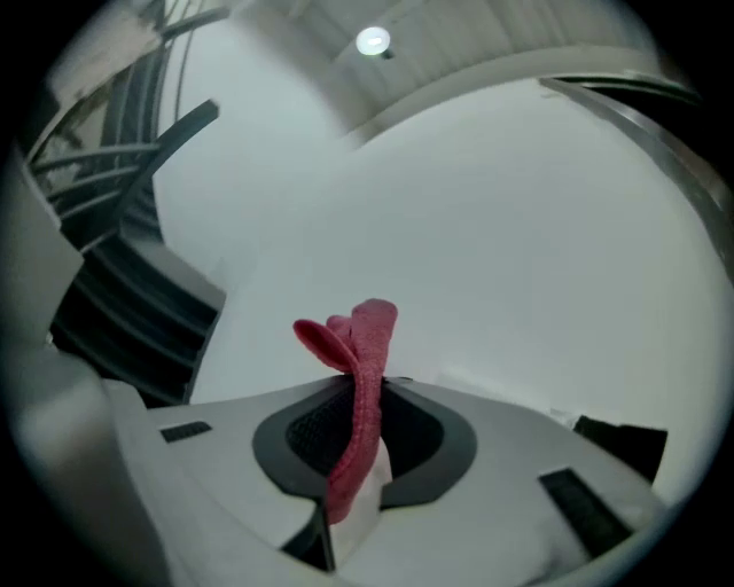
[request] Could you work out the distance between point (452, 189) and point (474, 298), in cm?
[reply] Approx. 19.0 centimetres
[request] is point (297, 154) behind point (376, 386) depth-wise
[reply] Yes
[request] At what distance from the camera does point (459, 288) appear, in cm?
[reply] Approx. 13.8 centimetres
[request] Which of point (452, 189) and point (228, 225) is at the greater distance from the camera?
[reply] Point (228, 225)
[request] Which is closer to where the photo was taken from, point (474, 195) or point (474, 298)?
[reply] Point (474, 298)
